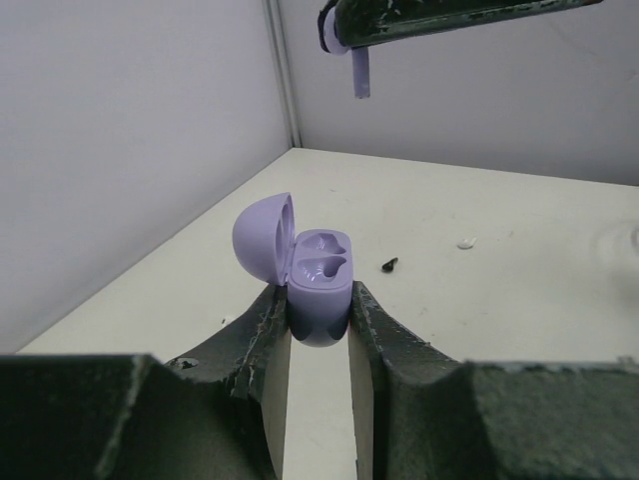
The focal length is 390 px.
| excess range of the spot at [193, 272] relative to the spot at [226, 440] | 55.2cm |
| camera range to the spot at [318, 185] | 79.0cm |
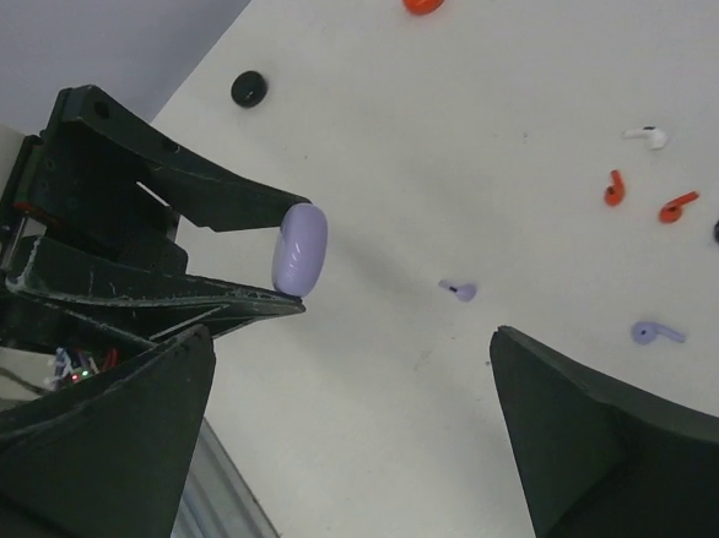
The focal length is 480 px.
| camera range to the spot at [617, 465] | 7.7cm |
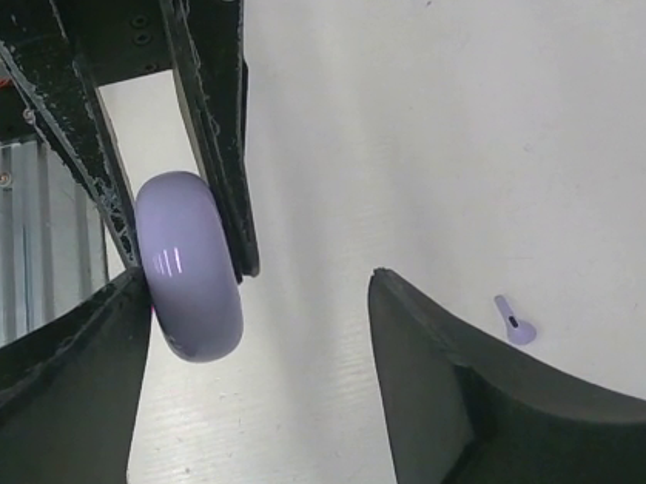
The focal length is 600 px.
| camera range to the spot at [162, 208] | 14.2cm |
